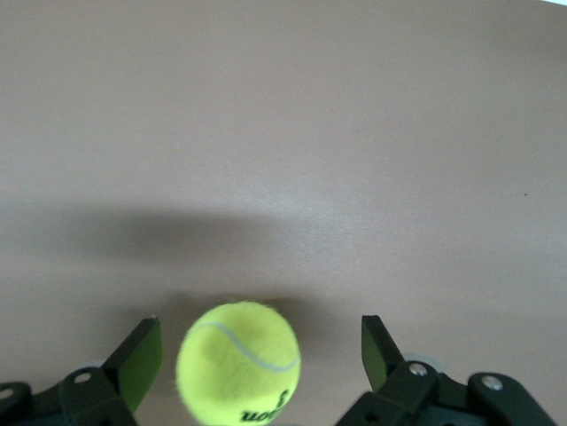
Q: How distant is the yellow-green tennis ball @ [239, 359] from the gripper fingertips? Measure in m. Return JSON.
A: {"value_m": 0.016}
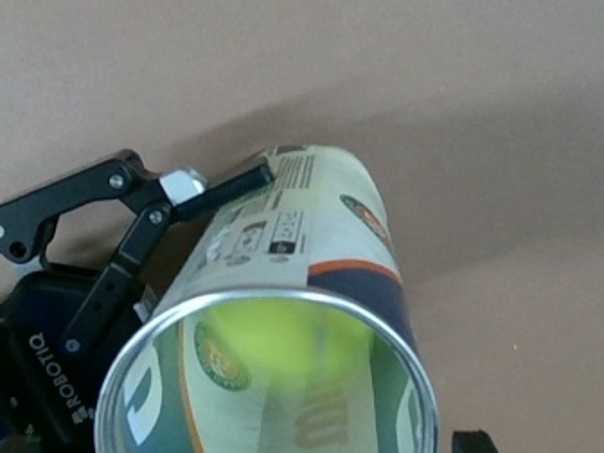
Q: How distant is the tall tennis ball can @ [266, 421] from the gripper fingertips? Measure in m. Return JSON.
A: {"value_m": 0.060}
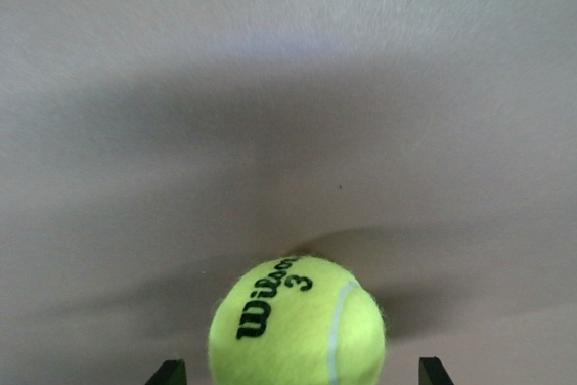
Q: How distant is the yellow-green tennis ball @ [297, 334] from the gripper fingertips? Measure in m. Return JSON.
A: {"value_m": 0.037}
